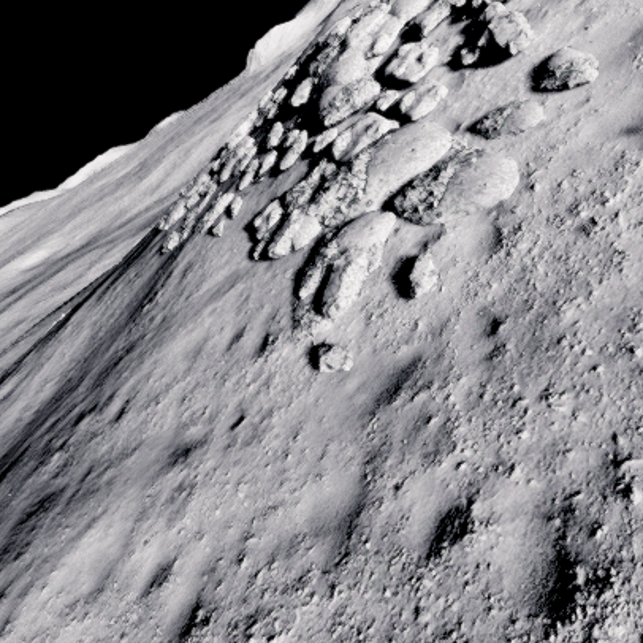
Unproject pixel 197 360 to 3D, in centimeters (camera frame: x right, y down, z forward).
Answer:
(-245, 75, 1003)

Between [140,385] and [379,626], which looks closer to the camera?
[379,626]

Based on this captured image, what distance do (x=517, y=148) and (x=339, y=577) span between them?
611cm

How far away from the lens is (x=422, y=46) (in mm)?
10299

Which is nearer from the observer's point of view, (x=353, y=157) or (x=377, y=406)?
(x=377, y=406)

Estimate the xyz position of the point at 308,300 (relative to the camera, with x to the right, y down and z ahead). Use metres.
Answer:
(-0.22, -0.37, 8.43)

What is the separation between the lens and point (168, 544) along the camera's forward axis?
23.0ft

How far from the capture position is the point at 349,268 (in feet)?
25.4

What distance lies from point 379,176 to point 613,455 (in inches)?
233

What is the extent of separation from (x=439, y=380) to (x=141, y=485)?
533cm

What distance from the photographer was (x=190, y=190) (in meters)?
20.2

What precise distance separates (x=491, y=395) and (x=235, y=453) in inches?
153

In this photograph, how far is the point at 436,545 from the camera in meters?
4.60

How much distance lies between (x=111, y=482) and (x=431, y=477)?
6386 mm

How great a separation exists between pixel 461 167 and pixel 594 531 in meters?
5.27

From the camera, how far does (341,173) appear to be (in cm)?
944

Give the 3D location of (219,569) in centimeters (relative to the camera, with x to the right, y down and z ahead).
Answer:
(-121, 294, 608)

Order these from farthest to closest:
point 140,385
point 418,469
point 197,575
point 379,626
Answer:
point 140,385 → point 197,575 → point 418,469 → point 379,626

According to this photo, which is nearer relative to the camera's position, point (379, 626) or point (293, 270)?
point (379, 626)

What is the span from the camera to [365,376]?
670 centimetres

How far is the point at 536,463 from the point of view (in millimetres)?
4491

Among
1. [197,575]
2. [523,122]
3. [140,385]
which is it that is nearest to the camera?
[197,575]

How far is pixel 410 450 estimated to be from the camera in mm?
5460
